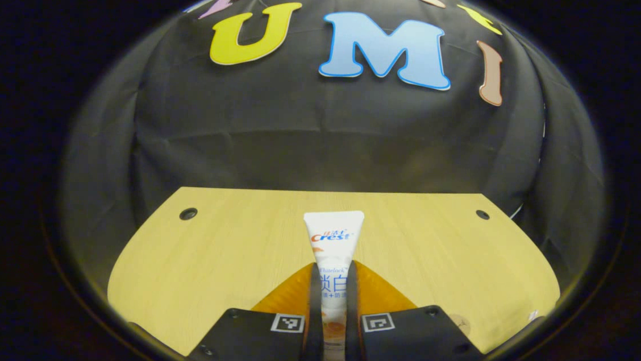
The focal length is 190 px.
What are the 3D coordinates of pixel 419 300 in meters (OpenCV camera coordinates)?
(0.168, 0.237, 0.210)

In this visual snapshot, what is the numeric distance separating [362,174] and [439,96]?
16.44 inches

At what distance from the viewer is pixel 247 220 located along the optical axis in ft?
1.404

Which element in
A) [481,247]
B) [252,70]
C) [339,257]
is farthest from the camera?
[252,70]

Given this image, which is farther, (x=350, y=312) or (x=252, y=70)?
(x=252, y=70)

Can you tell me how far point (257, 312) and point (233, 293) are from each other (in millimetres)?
248

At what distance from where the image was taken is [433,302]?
19.9 centimetres

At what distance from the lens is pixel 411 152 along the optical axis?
0.550 meters

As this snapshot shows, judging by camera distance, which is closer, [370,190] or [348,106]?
[348,106]

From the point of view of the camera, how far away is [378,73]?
0.435 metres

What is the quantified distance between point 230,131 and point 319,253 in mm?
587

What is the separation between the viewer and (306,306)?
0.079m

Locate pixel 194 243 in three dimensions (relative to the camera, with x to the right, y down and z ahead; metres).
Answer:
(-0.305, 0.163, 0.325)

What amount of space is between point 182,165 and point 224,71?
0.464 m

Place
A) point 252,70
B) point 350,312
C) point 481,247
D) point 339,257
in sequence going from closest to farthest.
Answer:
1. point 350,312
2. point 339,257
3. point 481,247
4. point 252,70

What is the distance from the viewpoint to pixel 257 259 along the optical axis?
12.32 inches

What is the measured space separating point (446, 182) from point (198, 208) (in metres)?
0.896

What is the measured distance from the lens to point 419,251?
328 mm

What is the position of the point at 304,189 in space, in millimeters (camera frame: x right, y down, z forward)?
(-56, 34, 637)

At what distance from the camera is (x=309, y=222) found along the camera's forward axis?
6.30 inches

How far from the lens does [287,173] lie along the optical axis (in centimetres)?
61.6

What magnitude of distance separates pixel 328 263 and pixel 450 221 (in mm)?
487

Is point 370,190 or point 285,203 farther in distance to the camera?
point 370,190
